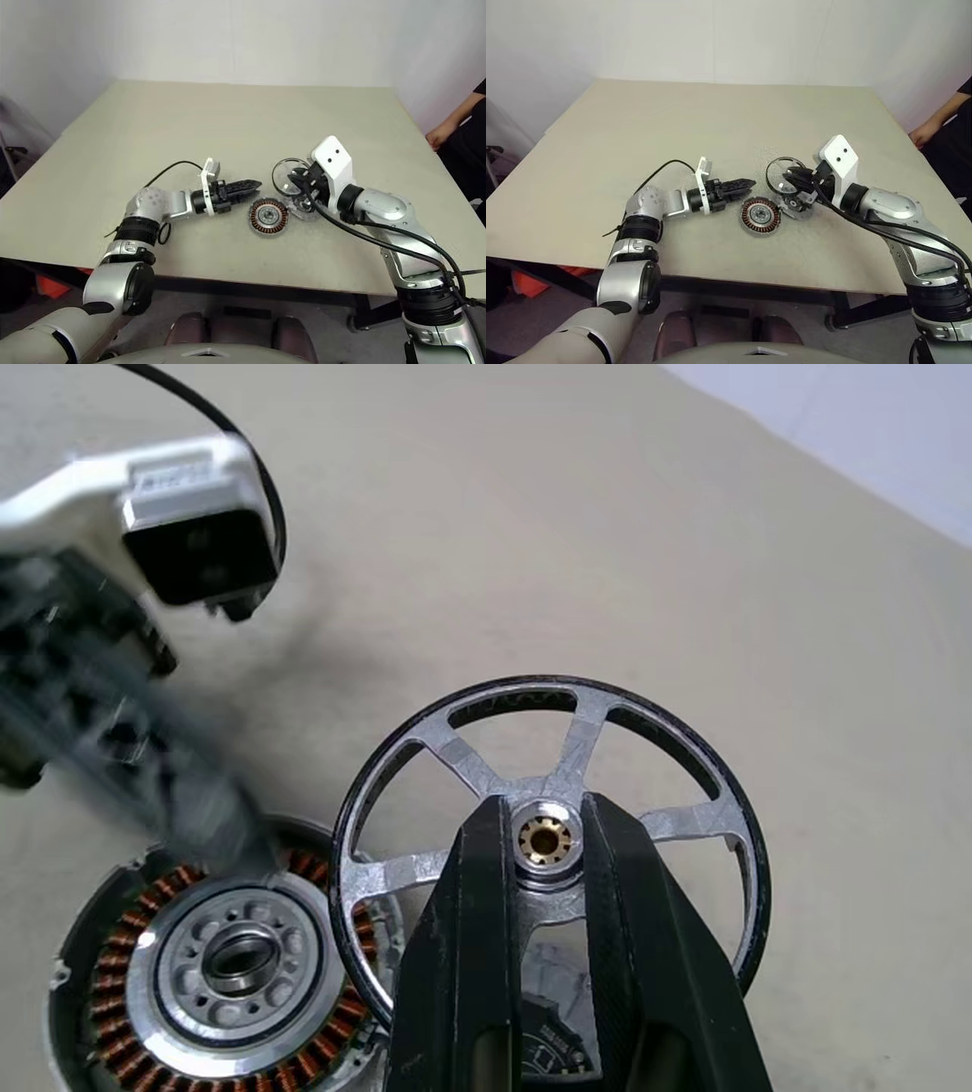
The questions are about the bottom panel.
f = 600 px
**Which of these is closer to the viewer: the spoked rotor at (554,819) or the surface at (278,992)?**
The spoked rotor at (554,819).

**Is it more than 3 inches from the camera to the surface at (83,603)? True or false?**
True.

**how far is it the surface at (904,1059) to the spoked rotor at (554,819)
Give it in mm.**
181 millimeters.

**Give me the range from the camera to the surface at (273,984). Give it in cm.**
15.6 centimeters.

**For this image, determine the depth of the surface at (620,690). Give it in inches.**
4.3 inches.

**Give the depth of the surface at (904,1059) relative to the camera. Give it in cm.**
19.1 centimeters.

